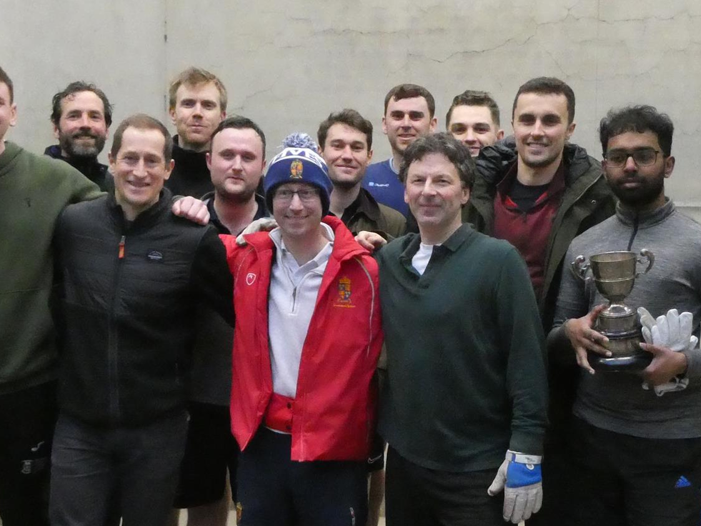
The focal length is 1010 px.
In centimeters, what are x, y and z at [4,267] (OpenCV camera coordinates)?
(-104, 1, 306)

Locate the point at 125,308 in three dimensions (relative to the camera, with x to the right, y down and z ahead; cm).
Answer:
(-68, 14, 307)

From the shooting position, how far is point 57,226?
3.17m

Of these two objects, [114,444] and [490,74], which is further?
[490,74]

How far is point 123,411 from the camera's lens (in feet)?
10.0

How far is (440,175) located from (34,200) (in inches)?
50.4

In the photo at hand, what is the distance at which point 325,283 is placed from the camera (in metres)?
2.99

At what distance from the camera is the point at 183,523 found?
16.0 ft

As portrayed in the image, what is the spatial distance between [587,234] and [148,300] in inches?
52.1

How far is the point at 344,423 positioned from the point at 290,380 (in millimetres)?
221

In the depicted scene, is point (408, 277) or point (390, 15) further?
point (390, 15)

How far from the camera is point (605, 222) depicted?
290cm

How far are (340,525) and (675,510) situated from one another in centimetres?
98

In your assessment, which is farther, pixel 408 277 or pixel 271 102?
pixel 271 102

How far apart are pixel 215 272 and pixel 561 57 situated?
18.4ft

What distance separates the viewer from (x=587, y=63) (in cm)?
808

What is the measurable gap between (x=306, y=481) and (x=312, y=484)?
0.07ft

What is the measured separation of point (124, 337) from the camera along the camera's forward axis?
10.1 feet

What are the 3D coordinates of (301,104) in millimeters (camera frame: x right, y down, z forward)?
(-404, -1296, 8443)

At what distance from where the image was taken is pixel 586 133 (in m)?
8.05

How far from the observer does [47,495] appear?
3278 millimetres
